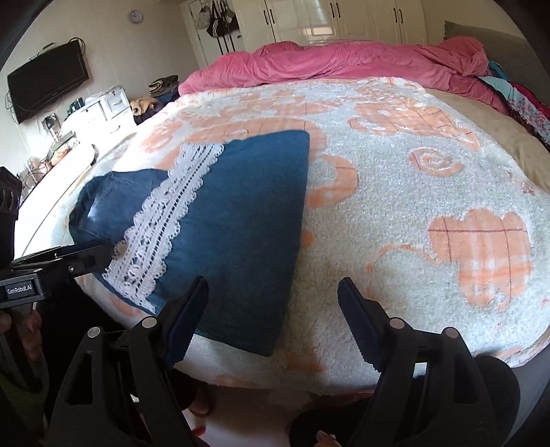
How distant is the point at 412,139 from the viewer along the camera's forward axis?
0.760 ft

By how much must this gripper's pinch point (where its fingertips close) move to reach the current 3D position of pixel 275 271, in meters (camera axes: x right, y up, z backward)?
(0.000, 0.007, -0.005)

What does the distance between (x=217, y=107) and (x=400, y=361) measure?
2.126 feet

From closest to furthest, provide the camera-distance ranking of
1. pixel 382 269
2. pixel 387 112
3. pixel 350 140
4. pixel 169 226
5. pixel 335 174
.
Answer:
pixel 382 269
pixel 169 226
pixel 335 174
pixel 350 140
pixel 387 112

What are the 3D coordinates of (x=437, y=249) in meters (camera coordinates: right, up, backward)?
(0.122, -0.017, -0.121)

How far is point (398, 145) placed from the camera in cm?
22.5

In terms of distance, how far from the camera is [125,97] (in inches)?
45.47

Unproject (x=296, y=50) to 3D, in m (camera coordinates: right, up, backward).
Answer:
(0.102, 0.760, -0.677)

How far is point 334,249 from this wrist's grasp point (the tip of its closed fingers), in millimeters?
50

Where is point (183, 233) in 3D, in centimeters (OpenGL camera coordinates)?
(-7.7, -0.7, -16.9)

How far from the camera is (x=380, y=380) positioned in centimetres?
4.6

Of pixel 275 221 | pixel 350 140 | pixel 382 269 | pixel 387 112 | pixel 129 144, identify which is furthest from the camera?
pixel 129 144

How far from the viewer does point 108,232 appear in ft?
0.66

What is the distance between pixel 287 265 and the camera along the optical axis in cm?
13.4

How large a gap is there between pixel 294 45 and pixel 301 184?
1657 mm

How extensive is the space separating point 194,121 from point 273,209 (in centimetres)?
45.5

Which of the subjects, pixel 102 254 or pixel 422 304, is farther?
pixel 102 254

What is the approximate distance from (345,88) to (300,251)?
545mm

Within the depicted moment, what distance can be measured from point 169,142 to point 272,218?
0.38 metres

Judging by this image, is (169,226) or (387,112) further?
(387,112)

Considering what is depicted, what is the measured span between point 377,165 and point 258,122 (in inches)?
9.73

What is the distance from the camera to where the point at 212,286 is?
0.14 meters

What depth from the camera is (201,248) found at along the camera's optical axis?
0.16m

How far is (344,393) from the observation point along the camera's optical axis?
4.16 inches

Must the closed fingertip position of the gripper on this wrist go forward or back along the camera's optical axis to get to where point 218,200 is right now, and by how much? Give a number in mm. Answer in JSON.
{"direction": "forward", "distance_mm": 54}

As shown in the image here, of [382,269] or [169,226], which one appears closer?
[382,269]

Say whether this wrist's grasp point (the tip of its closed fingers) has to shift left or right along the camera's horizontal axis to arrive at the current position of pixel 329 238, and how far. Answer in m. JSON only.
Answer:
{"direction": "right", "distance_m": 0.040}
